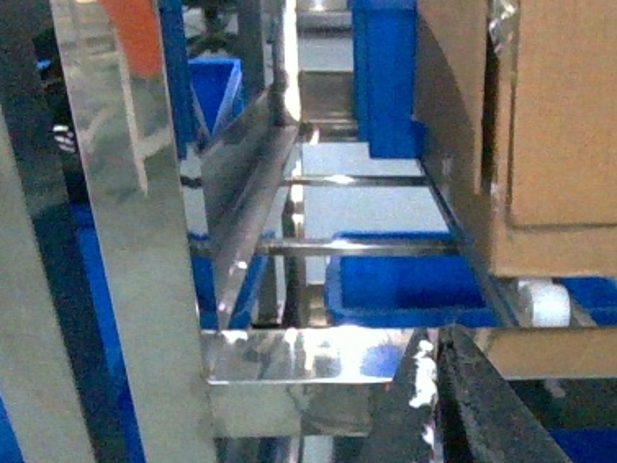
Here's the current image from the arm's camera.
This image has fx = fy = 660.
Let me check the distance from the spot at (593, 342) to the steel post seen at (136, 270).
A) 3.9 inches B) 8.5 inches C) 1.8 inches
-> B
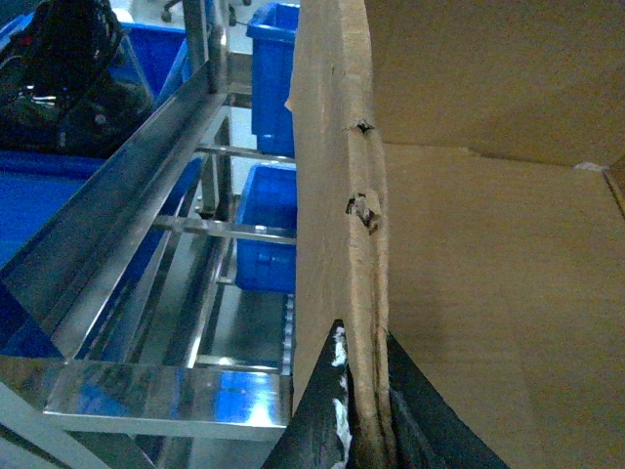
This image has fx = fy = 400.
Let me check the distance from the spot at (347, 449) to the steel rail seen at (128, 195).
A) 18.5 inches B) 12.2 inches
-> A
